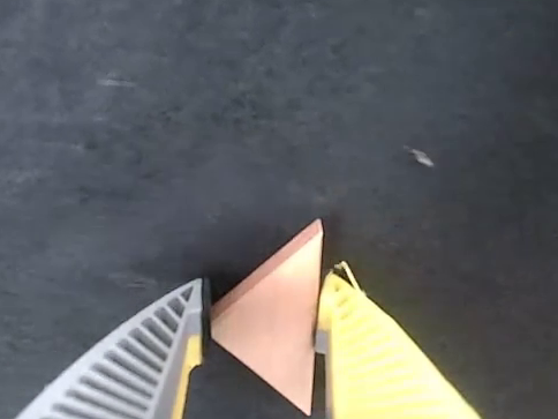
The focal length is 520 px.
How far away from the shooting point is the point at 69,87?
0.10 meters

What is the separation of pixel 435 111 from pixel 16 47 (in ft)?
0.26

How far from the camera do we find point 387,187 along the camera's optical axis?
10.9cm

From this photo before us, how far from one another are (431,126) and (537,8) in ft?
0.09

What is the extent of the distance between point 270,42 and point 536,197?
6.3 cm

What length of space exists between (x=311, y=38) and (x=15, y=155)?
0.202 feet

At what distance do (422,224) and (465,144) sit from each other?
0.02m

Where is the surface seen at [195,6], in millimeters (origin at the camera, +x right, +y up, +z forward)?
(-15, 36, 92)

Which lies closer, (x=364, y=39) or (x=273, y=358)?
(x=364, y=39)

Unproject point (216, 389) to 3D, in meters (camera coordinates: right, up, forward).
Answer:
(-0.016, -0.045, 0.130)

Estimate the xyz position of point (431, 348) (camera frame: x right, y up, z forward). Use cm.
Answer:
(3.6, -3.3, 12.8)

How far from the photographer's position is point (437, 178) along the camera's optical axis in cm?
10.9

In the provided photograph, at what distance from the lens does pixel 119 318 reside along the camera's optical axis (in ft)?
0.39

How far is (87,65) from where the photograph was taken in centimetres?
9.5

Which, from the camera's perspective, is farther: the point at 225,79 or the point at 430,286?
the point at 430,286

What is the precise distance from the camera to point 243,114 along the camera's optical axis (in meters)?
0.10

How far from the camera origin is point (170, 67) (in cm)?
9.6

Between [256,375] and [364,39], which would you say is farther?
[256,375]

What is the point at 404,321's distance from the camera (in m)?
0.12

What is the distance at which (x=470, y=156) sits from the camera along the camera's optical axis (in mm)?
107

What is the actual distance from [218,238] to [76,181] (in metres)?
0.03
